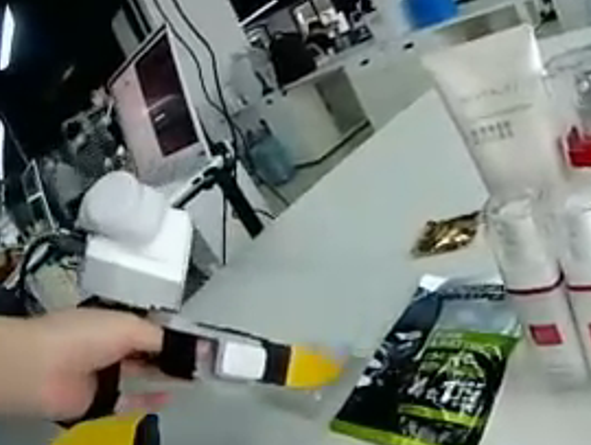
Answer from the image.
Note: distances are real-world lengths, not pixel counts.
Q1. Please compute the straight-line distance between the spot at (576, 174) and the spot at (99, 415).
A1. 30.1 centimetres

Q2. Please identify which of the spot at (325, 97) and the spot at (99, 415) is nearest the camera.
A2. The spot at (99, 415)

Q3. Tell me the distance between the spot at (325, 97) and the spot at (546, 233).
A3. 373.2 centimetres

Q4. Which sits in front relative to the camera, the spot at (408, 362) or the spot at (546, 233)?
A4. The spot at (546, 233)

Q5. How far is the spot at (447, 336) from me, looking through this camera?
A5. 30.5 centimetres

